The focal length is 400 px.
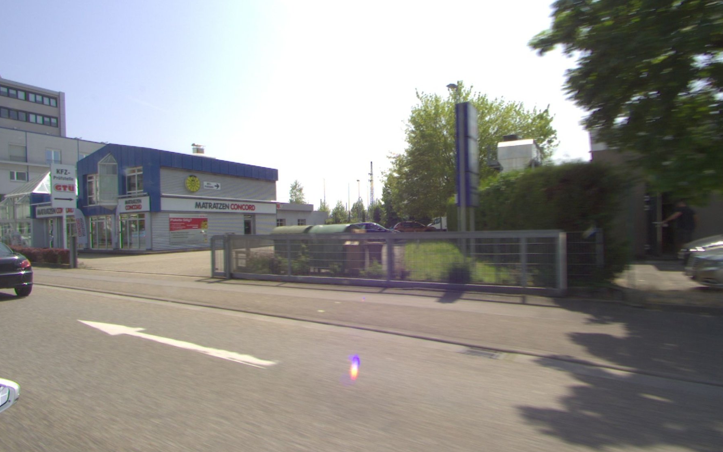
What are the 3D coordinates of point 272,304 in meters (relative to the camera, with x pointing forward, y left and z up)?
(8.06, 1.79, -1.53)

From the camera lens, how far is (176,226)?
27.9 m

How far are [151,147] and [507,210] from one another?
23824 millimetres

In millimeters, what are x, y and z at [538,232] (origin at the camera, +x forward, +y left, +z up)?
(7596, -3416, -119)

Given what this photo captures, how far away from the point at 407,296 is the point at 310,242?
3.57m

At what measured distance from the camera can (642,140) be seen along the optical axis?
7865mm

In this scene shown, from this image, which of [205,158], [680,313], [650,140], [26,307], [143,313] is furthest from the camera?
[205,158]

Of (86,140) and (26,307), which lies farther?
(86,140)

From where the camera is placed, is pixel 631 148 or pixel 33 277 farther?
pixel 33 277

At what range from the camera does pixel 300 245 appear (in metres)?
11.6

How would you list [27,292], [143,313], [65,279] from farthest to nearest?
[65,279], [27,292], [143,313]

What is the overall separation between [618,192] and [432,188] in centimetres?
2481

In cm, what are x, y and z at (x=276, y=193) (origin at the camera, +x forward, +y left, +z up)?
(3644, 769, 284)

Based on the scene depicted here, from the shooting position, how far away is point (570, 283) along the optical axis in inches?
302

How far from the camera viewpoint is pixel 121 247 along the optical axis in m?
28.7

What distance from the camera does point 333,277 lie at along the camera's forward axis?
10.3 m

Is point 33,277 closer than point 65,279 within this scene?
Yes

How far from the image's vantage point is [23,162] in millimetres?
51832

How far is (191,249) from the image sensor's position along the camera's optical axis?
27.9m

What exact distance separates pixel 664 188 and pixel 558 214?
6.57 ft

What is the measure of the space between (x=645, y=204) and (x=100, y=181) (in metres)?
31.3

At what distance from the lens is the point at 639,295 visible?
6.55m

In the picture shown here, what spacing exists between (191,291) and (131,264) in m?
8.87
